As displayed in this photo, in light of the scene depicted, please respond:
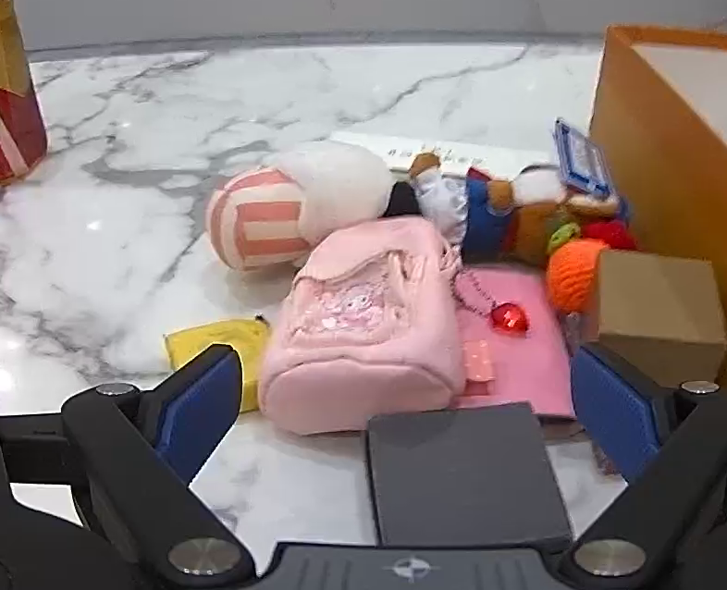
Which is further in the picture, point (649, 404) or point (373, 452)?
point (373, 452)

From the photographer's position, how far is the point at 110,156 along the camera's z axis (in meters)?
0.520

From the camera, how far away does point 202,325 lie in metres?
0.353

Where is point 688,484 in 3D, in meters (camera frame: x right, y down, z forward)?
(0.038, 0.024, 0.074)

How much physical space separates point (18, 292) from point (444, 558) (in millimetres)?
399

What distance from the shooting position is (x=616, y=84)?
427 mm

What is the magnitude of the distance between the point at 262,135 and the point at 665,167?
1.043ft

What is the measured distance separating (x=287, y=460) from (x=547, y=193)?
0.201 m

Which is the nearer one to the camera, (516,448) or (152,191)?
(516,448)

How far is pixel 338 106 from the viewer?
1.910 ft

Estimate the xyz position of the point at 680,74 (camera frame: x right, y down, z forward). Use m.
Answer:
(0.233, -0.157, 0.451)

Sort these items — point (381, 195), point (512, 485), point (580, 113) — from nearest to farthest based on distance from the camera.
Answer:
1. point (512, 485)
2. point (381, 195)
3. point (580, 113)

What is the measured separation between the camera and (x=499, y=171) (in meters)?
0.444

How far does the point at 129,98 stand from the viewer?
0.601 m

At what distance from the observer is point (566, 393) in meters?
0.318

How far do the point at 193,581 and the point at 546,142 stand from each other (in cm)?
52.3

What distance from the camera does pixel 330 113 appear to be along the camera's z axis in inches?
22.60

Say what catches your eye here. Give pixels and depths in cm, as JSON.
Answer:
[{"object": "dark flat case", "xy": [463, 471], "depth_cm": 26.9}, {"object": "small doll", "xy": [482, 202], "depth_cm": 38.4}, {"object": "pink mini backpack", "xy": [371, 323], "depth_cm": 30.8}, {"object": "striped plush", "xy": [306, 202], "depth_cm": 37.1}, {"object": "pink card", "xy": [519, 350], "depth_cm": 33.5}]
